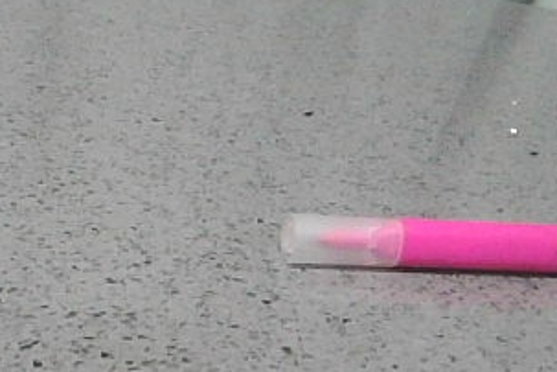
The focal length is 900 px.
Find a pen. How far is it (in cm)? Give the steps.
Pixel: (477, 244)
Endpoints: (474, 271), (476, 220)
Size in the image = sqrt((476 - 474)^2 + (271 - 220)^2) = 51 px
Actual size ≈ 1.7 cm
Depth = focal length * actual size / size in the image = 900 * 1.7 / 51 = 30.0 cm
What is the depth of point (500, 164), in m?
0.379
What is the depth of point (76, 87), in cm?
37.2
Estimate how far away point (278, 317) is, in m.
0.256
